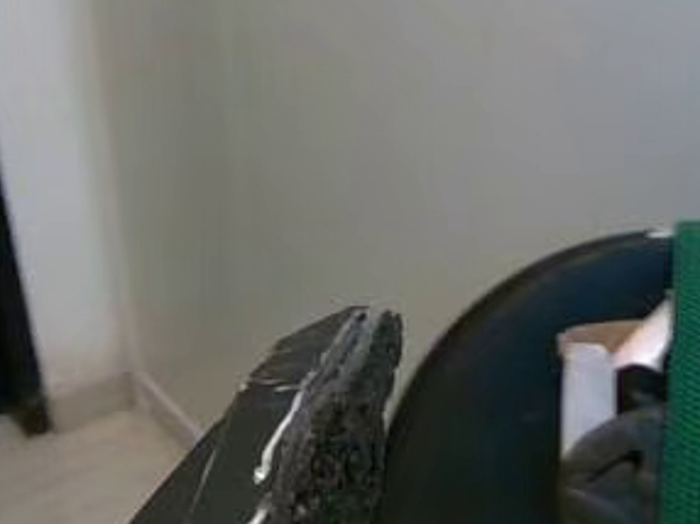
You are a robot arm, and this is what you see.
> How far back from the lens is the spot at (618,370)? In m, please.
0.392
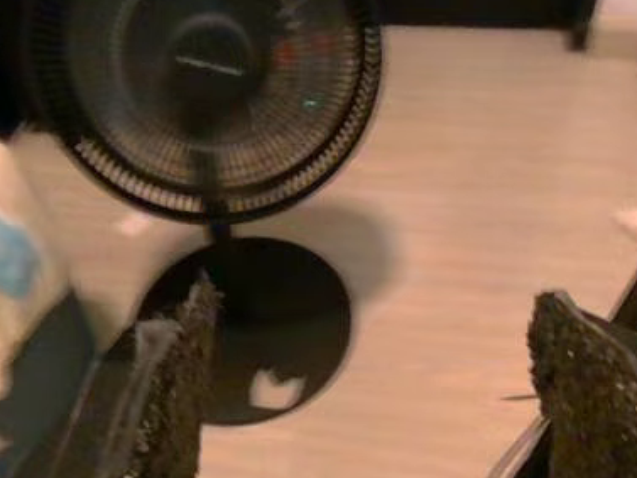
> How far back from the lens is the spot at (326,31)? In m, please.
0.680
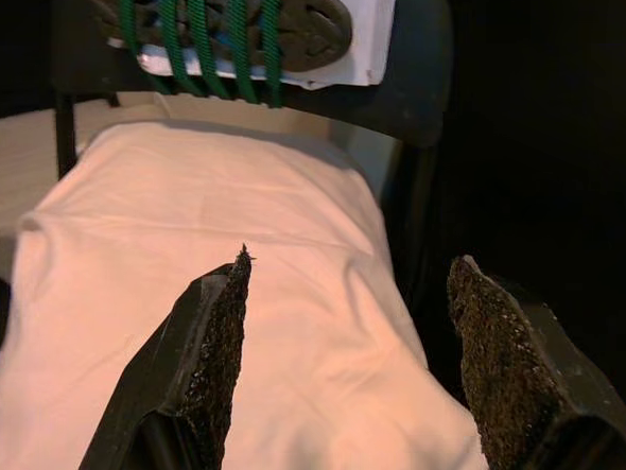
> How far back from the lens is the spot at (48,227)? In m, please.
0.318
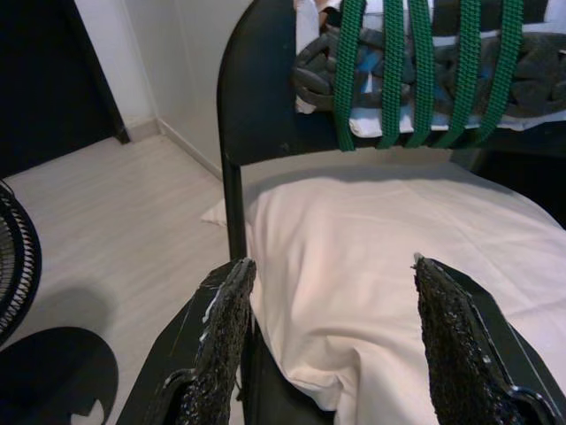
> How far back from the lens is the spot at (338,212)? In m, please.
0.359
